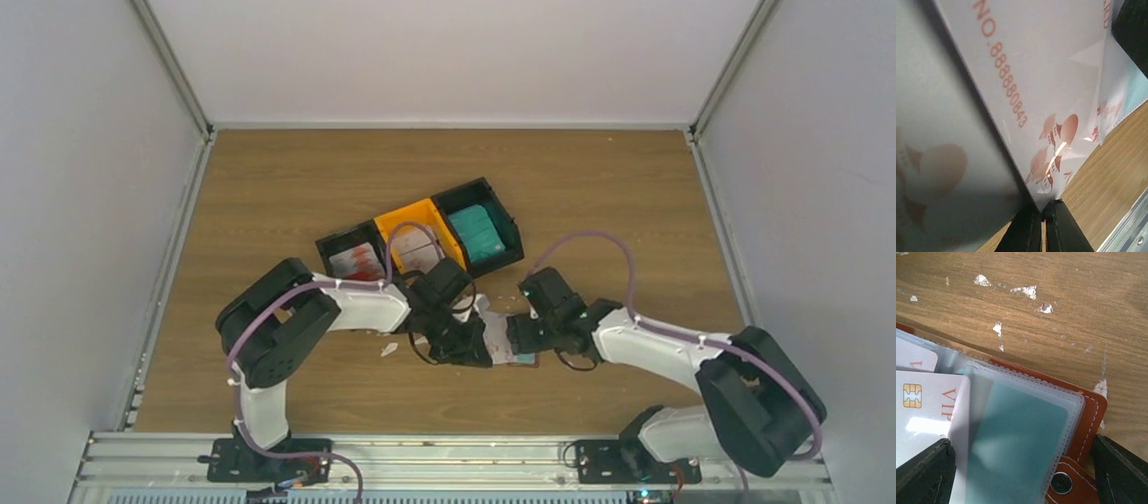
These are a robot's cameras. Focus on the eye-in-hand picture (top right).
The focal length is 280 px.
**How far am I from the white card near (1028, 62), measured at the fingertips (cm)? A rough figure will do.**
6

